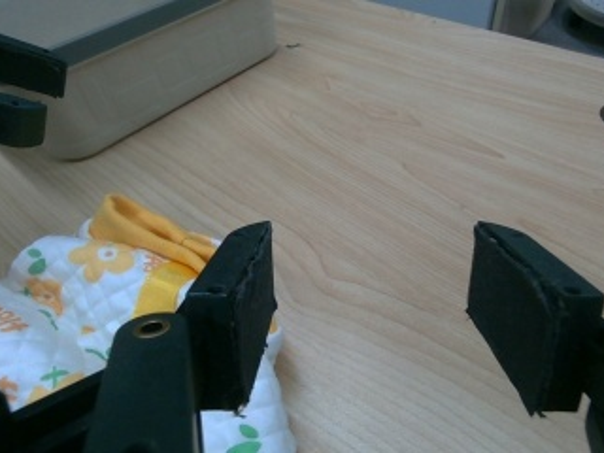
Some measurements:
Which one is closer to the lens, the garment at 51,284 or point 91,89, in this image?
The garment at 51,284
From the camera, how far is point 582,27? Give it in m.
1.464 m
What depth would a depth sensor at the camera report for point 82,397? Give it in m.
0.066 m
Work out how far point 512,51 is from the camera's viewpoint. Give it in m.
0.390 m
